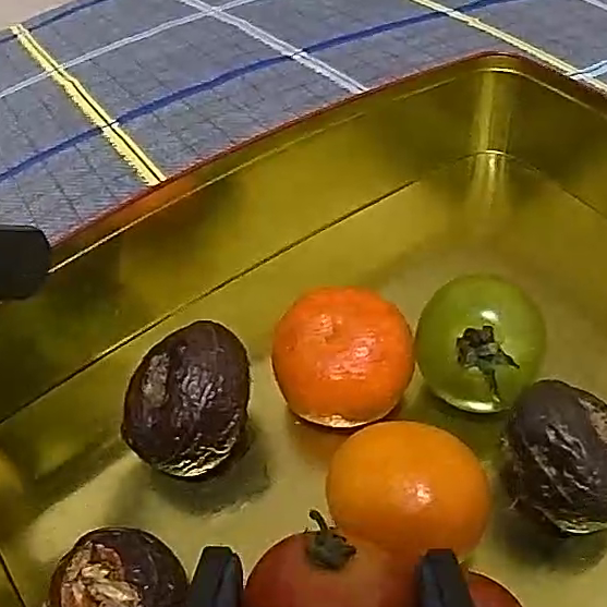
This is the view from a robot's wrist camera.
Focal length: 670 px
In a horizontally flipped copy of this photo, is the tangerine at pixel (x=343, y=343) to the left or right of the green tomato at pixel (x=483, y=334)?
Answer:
Right
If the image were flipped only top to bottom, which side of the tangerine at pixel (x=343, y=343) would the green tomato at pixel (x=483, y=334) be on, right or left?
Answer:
Right
